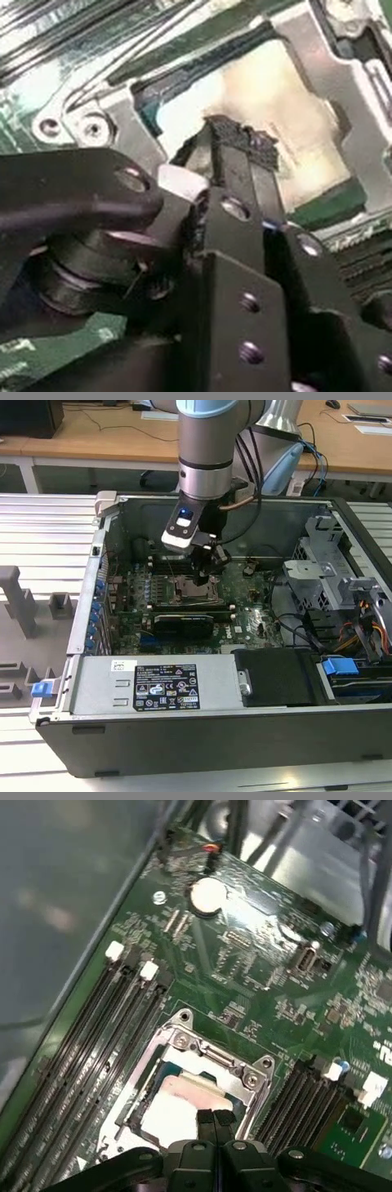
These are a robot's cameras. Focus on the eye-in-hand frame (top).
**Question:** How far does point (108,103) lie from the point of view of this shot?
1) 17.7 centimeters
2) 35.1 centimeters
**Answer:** 1

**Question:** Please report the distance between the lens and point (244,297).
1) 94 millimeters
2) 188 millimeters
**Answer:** 1

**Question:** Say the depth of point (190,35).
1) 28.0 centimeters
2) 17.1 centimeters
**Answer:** 2

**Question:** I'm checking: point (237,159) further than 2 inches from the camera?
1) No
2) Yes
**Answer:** 2

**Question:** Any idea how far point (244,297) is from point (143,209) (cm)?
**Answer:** 2.6 centimeters

